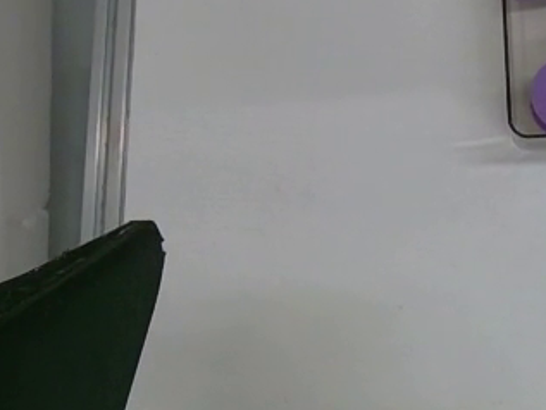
The surface at x=50, y=279 or the surface at x=295, y=288, which one's closer? Format: JSON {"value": "surface at x=50, y=279"}
Does the camera see the surface at x=119, y=242 at a greater distance than the surface at x=30, y=400? Format: JSON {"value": true}
What's the distance to the surface at x=69, y=269 from the camera position? Answer in centimetres. Format: JSON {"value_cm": 12.1}
depth from camera for the surface at x=481, y=174
Answer in centimetres. Format: JSON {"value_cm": 36.1}
